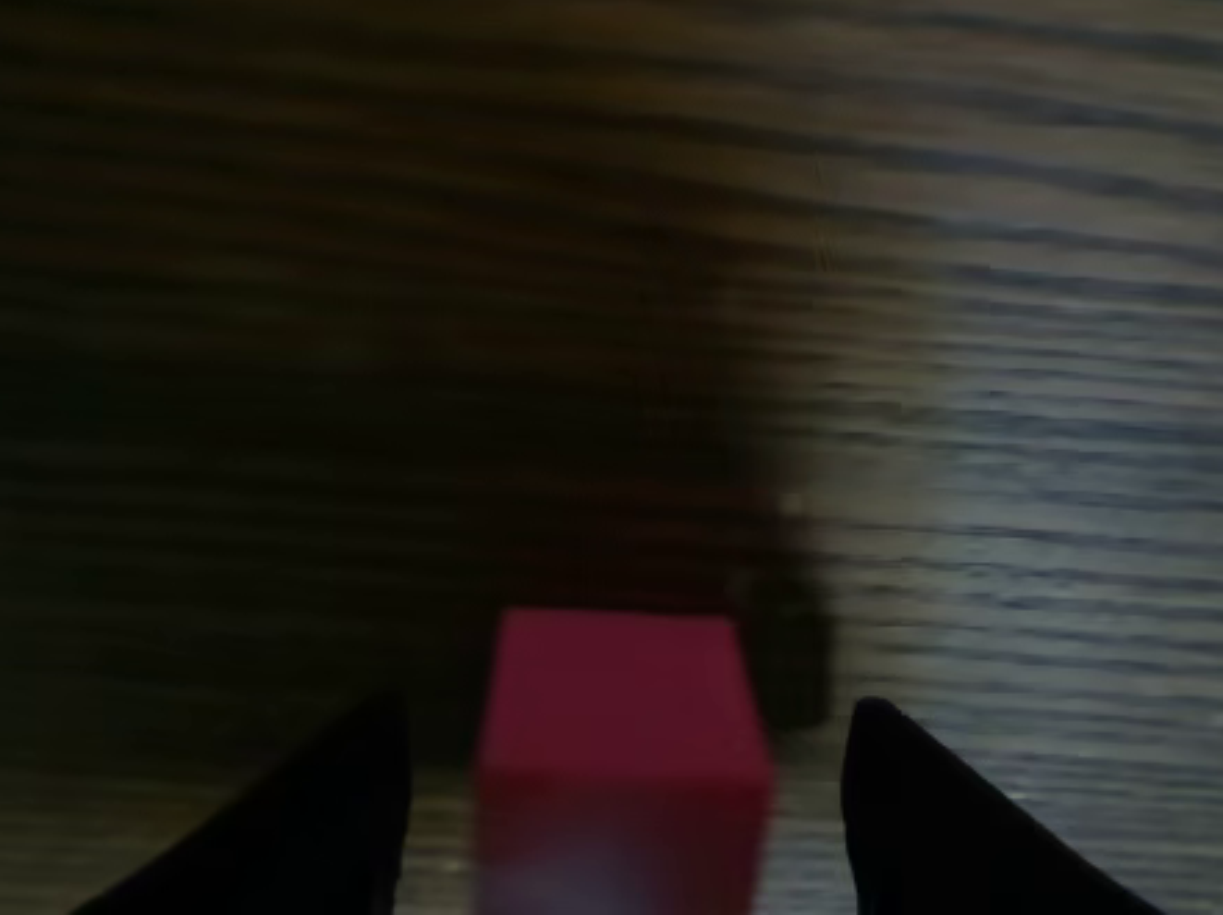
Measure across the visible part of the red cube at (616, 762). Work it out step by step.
Physical size ≈ 2.5 cm
Opposite edges: (481, 762), (766, 762)
Apparent size = 766 − 481 = 285 px
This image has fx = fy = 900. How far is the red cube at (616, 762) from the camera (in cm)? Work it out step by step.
Depth = focal length × physical size ÷ apparent size = 900 × 2.5 ÷ 285 = 7.9 cm
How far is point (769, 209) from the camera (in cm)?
8.9
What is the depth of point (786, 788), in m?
0.11
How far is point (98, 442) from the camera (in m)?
0.10
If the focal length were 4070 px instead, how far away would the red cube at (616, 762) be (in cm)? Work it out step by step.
Depth = focal length × physical size ÷ apparent size = 4070 × 2.5 ÷ 285 = 35.7 cm
